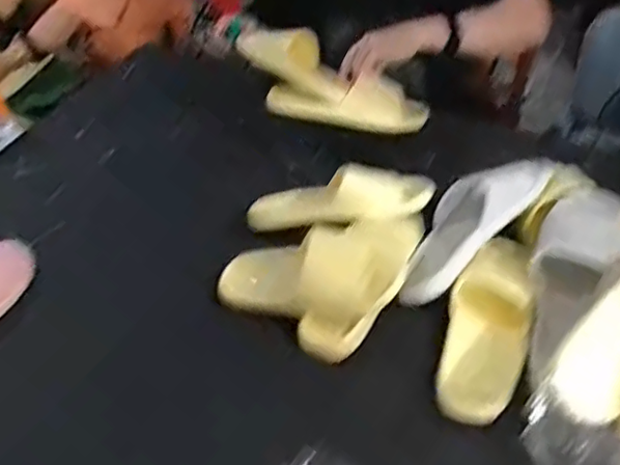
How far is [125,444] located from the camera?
1.19 m

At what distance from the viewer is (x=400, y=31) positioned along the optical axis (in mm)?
1005

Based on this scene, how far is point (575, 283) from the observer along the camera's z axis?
741 millimetres

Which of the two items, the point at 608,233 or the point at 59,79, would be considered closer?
the point at 608,233

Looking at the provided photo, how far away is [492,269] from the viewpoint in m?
0.79

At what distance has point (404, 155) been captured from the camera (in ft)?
3.47

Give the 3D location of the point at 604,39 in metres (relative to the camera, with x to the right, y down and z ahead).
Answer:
(0.661, -0.431, 1.375)

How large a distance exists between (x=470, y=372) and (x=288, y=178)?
0.47 metres

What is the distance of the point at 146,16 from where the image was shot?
5.129 ft

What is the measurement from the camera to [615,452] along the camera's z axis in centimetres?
60.3

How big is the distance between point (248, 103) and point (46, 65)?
63.7cm

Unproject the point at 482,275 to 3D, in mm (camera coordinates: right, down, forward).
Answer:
(213, 53, 775)

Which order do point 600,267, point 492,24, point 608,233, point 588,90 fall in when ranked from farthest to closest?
point 588,90 → point 492,24 → point 608,233 → point 600,267

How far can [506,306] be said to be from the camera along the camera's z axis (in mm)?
760

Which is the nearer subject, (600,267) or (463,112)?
(600,267)

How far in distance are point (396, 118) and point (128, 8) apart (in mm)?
853

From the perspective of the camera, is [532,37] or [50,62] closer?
[532,37]

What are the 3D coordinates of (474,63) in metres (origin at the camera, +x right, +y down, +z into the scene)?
(0.273, -0.279, 1.030)

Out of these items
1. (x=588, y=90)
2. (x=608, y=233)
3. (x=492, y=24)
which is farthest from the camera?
(x=588, y=90)

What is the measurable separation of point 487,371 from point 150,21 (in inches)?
49.19

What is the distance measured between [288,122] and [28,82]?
0.72 meters

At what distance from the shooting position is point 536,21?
40.63 inches

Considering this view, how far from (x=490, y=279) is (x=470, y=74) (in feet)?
1.37
